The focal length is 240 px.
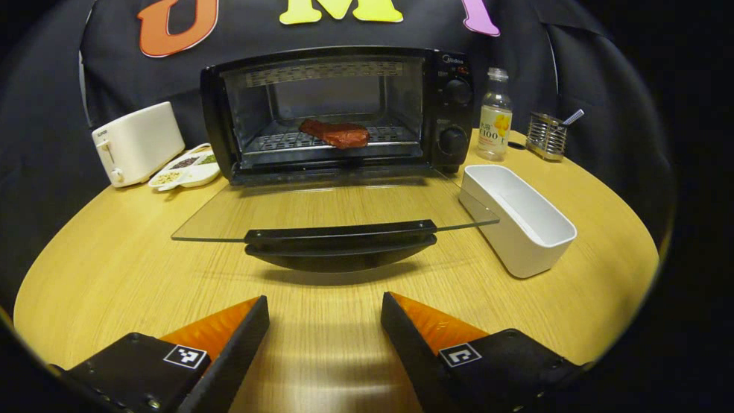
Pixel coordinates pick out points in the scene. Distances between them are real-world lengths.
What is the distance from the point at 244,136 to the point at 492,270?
336mm

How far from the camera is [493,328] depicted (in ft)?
0.418

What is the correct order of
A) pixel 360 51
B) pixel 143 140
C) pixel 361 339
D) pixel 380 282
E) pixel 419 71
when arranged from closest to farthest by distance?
pixel 361 339, pixel 380 282, pixel 360 51, pixel 419 71, pixel 143 140

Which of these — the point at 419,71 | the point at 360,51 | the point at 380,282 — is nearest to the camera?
the point at 380,282

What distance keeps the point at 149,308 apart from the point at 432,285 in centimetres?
23.1

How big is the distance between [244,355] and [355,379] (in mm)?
65

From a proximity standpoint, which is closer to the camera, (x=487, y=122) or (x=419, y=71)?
(x=419, y=71)

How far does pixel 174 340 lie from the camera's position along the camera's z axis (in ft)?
0.211

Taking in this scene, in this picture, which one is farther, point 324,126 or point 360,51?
point 324,126

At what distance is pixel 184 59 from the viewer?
350mm

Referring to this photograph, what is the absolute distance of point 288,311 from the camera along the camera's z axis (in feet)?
0.471

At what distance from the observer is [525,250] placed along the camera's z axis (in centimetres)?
14.7

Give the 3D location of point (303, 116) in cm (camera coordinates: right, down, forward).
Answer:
(-12.3, -20.7, 43.7)

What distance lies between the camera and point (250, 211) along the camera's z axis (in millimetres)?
247

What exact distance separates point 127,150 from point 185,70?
1.005 ft

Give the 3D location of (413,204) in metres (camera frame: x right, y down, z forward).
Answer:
(0.051, -0.002, 0.260)

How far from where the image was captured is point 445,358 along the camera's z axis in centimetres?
6.9

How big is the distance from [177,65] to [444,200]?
0.687 m

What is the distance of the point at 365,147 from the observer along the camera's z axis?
27.9cm

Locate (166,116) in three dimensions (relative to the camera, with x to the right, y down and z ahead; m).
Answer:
(-0.434, -0.231, 0.351)

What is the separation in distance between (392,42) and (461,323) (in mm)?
649

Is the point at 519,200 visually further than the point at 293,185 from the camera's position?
No

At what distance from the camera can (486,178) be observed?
0.847 ft
